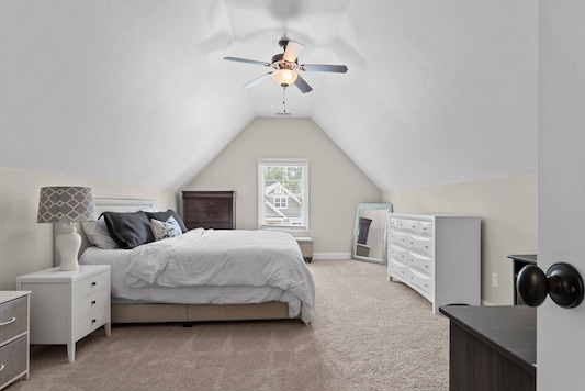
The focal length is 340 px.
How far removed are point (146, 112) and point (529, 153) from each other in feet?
11.4

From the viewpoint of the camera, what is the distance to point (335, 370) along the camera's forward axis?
215 cm

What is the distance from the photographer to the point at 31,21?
193 cm

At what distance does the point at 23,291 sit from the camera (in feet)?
7.09

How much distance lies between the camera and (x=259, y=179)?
681cm

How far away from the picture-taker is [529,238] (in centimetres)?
272

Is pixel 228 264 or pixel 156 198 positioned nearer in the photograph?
pixel 228 264

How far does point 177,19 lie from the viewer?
2.95 m

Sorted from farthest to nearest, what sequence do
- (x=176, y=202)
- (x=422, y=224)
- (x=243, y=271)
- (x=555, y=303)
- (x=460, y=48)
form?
1. (x=176, y=202)
2. (x=422, y=224)
3. (x=243, y=271)
4. (x=460, y=48)
5. (x=555, y=303)

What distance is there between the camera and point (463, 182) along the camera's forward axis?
148 inches

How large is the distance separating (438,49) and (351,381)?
2428 millimetres

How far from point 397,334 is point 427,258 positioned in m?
1.07

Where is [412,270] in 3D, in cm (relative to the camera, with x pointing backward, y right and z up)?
(-397, 141, -89)

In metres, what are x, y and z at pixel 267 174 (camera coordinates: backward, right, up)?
(-6.90, -0.50, 0.42)

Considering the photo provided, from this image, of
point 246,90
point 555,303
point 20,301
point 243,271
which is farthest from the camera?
point 246,90

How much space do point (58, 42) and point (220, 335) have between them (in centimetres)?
235

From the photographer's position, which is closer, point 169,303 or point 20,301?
point 20,301

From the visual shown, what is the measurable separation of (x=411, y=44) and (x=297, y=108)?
11.8 feet

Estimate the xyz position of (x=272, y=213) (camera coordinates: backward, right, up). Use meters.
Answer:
(-6.90, -0.40, -0.37)

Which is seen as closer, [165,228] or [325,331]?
[325,331]

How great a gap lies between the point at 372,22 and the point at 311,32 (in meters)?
0.89

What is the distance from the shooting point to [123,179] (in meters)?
4.28

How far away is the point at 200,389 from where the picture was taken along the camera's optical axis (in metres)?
1.95
